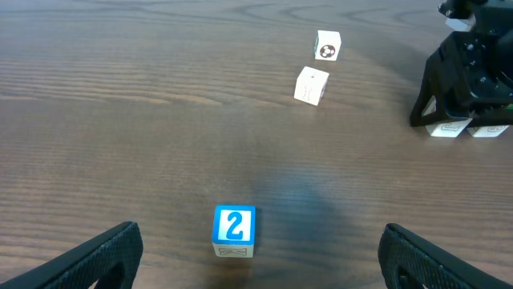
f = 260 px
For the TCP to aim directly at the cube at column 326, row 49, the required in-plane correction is 9.5 centimetres to the right and 3.2 centimetres up.
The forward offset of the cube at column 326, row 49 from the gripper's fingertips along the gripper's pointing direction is 31.2 centimetres.
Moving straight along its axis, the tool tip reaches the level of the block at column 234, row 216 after 7.7 centimetres.
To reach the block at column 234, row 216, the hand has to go left.
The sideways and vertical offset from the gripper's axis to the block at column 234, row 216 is 1.7 centimetres to the left and 5.8 centimetres down.
